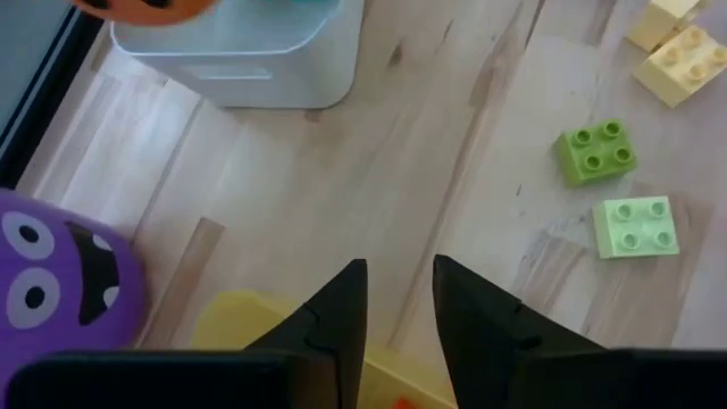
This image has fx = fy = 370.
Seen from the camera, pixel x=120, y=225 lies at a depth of 29.1 cm.
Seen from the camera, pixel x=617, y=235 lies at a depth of 19.9 cm.
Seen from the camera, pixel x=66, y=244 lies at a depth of 20.5 cm.
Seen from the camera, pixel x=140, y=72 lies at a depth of 31.8 cm.
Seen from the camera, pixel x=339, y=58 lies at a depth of 22.8 cm.
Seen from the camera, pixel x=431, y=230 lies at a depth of 24.0 cm.
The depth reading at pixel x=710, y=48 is 20.6 cm.
